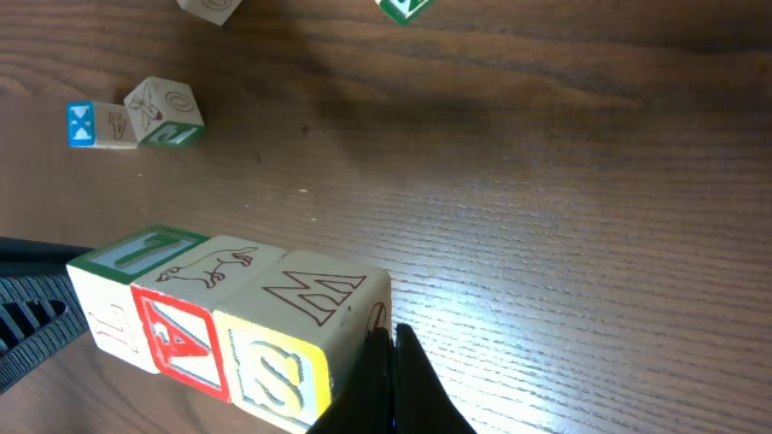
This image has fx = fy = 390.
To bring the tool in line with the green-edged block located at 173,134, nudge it left.
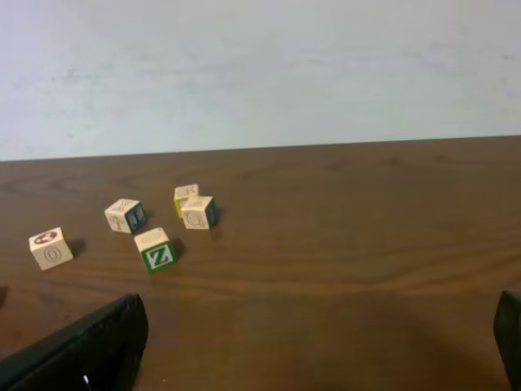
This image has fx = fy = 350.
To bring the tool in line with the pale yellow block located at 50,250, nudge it left.
